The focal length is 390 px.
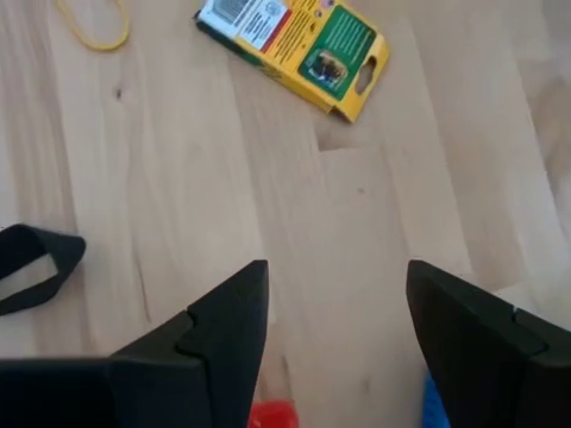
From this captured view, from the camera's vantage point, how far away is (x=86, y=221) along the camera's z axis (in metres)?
0.204

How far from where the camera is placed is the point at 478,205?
27.1 cm

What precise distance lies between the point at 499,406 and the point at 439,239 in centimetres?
20.5

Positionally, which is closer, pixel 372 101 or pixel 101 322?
pixel 101 322

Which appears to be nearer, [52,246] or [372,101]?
[52,246]

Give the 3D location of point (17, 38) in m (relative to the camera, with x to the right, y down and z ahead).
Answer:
(-0.141, -0.092, 0.209)

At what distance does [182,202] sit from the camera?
0.218 meters

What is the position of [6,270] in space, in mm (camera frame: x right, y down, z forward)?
(-132, 27, 189)

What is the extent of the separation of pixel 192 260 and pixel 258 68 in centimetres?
12.4

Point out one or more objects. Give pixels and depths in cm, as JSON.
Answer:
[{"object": "black binder clip", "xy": [12, 272], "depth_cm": 19.2}]

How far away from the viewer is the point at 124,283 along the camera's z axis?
0.204 metres

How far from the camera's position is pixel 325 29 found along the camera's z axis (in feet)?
0.815

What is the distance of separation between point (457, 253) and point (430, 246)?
0.022 meters

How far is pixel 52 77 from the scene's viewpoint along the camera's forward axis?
21.1cm

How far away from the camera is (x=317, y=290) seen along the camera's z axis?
230 mm

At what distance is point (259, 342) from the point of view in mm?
92

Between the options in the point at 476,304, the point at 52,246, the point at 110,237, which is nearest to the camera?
the point at 476,304

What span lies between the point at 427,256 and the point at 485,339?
0.195m
